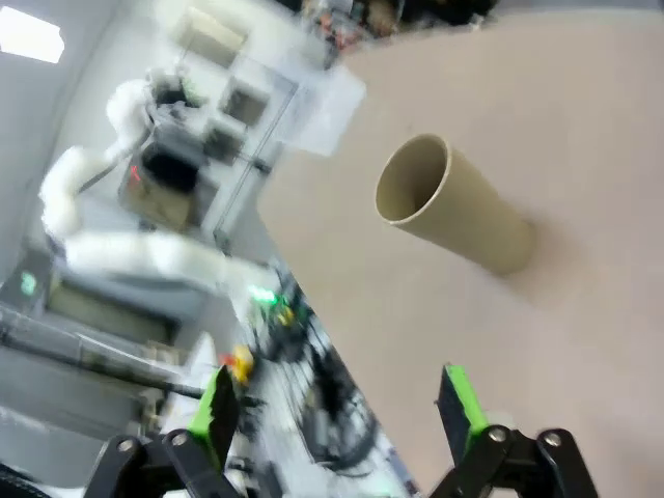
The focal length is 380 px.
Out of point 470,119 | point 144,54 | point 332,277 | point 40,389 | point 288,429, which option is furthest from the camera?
point 144,54

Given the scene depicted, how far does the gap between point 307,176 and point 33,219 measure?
13.301 ft

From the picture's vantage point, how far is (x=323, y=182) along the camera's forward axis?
80.4 cm

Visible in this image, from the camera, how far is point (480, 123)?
0.470 m

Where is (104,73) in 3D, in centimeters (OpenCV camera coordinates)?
(-232.8, -187.6, 294.2)

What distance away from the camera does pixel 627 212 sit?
27.3 cm

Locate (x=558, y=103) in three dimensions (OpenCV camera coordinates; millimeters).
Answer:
(266, -187, 368)

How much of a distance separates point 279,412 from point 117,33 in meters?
3.850

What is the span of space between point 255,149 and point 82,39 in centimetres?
220.2

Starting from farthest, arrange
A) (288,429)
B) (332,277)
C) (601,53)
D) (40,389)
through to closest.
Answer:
(40,389)
(288,429)
(332,277)
(601,53)

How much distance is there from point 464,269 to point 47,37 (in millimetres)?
3138

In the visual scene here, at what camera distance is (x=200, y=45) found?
126.23 inches

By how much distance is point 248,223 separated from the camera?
12.532 feet

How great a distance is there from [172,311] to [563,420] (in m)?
4.548

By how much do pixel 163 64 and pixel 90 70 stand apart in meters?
0.786

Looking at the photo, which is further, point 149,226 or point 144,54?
point 149,226

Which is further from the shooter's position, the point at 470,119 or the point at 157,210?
the point at 157,210

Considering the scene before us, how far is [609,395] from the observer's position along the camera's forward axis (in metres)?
0.238

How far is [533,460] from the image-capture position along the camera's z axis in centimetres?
8.2

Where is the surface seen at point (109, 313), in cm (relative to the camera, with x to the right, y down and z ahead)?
(-293.9, 69.8, 424.2)

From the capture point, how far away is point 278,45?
11.487 ft

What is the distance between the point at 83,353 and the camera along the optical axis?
3.018 meters
